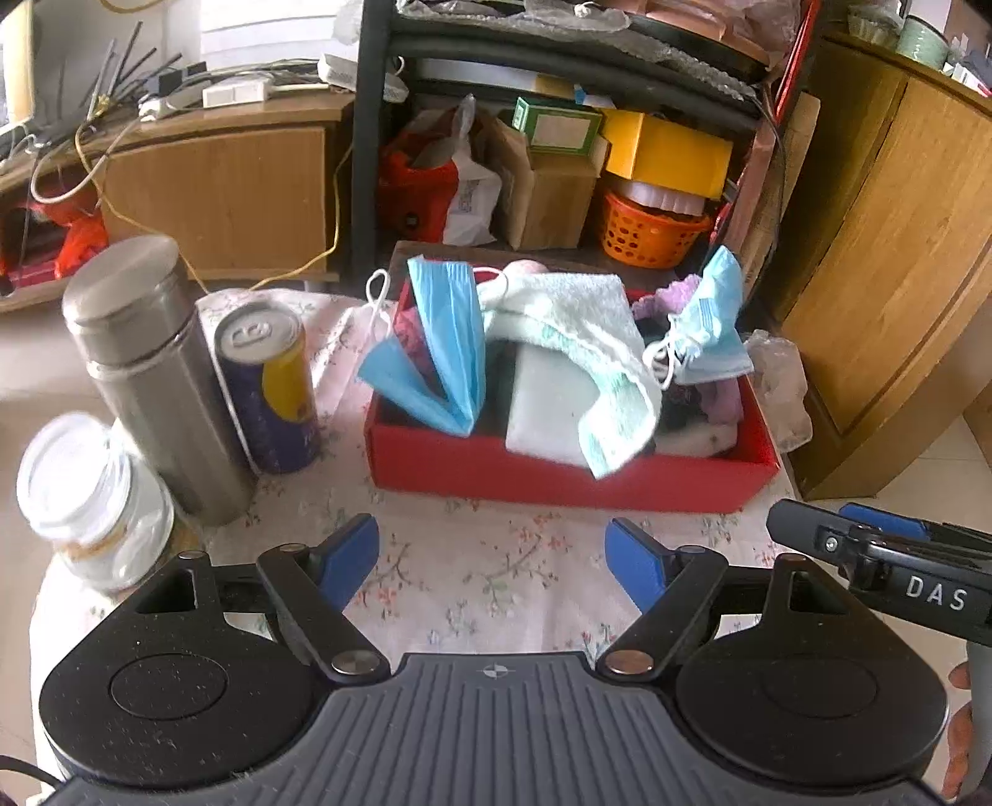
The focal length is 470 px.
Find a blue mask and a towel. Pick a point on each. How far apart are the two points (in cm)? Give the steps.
Blue mask: at (449, 312), depth ≈ 25.3 cm
Towel: at (580, 317), depth ≈ 27.0 cm
Offset across the image ≈ 7.6 cm
Depth offset = 27.0 − 25.3 = 1.7 cm
Straight-line distance = √(offset across the image² + depth offset²) = √(7.6² + 1.7²) = 7.8 cm
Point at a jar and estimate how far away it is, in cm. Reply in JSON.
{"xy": [111, 510], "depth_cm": 15.0}
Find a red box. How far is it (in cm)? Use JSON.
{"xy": [477, 465], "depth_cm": 28.4}
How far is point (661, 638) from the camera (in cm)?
6.5
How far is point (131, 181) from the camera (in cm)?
47.0
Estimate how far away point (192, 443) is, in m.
0.212
